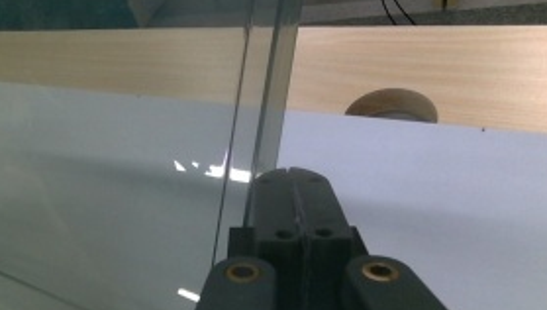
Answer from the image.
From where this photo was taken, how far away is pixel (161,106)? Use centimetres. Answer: 15.2 cm
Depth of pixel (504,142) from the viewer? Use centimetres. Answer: 18.4 cm
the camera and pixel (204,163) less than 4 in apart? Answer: no
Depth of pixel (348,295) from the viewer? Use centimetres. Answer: 6.8 cm
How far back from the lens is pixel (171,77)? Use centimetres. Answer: 15.1 cm
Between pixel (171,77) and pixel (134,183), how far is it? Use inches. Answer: 1.6 in
